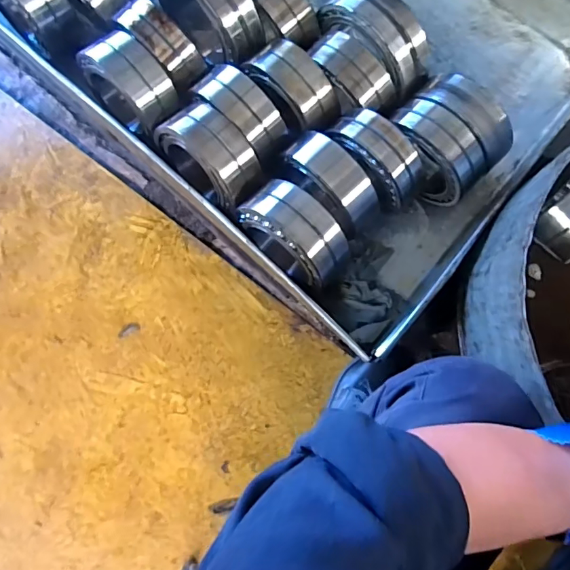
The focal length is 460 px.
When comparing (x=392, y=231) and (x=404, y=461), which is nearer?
(x=404, y=461)

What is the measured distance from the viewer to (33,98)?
87.7 cm

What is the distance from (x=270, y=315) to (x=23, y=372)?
0.43 m

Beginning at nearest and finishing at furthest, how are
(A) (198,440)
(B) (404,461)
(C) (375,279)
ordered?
(B) (404,461)
(C) (375,279)
(A) (198,440)

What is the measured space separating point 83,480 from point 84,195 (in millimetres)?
484

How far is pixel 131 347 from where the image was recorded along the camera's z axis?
0.82 meters

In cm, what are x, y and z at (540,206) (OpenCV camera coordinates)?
(30.4, -9.4, 53.0)

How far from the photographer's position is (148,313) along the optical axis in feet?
2.72

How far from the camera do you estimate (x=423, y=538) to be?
0.30 m

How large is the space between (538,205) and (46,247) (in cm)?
78.5

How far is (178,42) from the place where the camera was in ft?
2.12

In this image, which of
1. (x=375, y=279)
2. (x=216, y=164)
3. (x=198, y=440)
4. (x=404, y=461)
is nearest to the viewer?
(x=404, y=461)

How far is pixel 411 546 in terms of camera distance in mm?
289

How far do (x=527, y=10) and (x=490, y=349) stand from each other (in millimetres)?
629

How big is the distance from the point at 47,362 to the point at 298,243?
51.3 centimetres

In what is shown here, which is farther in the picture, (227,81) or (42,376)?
(42,376)

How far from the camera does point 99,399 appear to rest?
807mm

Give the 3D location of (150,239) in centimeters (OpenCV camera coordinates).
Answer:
(-24.4, -8.6, 84.5)

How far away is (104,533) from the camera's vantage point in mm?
763

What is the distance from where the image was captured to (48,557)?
770mm

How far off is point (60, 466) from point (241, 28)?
2.425 feet

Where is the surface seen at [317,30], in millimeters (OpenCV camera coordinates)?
(52, -401, 685)
